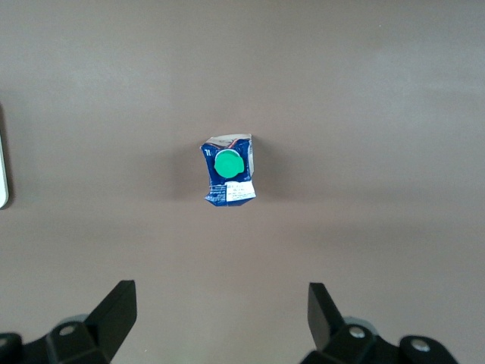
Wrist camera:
The remaining forward travel before the fingers are even with the milk at pixel column 229, row 170 is 187mm.
In the gripper's camera frame, the direction toward the milk at pixel column 229, row 170 is up.
